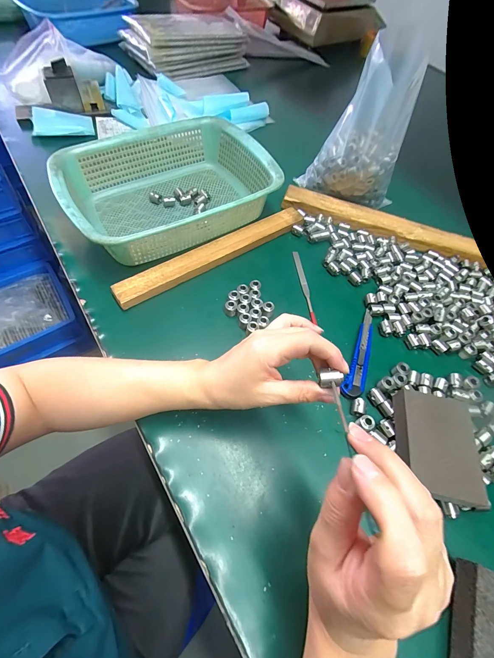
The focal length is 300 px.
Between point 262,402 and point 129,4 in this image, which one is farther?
point 129,4

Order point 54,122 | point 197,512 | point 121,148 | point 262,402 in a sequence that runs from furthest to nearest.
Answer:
point 54,122 > point 121,148 > point 197,512 > point 262,402

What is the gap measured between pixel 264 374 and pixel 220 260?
0.240 meters

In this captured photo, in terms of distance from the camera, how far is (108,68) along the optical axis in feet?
2.092

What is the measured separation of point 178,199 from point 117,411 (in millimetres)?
355

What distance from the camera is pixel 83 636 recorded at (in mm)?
193

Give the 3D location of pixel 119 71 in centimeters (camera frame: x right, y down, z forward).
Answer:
(-27.7, -55.9, 64.0)

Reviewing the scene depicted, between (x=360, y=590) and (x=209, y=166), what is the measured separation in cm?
58.0

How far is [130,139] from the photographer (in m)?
0.450

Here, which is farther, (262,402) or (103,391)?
(103,391)

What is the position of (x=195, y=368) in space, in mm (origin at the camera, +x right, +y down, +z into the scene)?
(-48, 37, 275)

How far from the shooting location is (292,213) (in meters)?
0.483

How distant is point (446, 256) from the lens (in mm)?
461

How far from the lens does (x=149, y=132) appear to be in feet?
1.517

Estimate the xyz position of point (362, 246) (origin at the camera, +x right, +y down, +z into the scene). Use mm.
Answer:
(180, -128, 460)

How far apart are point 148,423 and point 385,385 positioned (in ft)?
0.876

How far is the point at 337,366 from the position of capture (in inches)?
8.98

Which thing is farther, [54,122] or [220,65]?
[220,65]

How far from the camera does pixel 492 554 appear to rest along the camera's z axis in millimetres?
275

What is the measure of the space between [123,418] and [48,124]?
0.576m

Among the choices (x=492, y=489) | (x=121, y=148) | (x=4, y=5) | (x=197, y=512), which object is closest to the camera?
(x=197, y=512)

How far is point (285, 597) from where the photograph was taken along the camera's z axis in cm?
24.8

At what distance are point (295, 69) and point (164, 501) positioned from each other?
1.073 meters
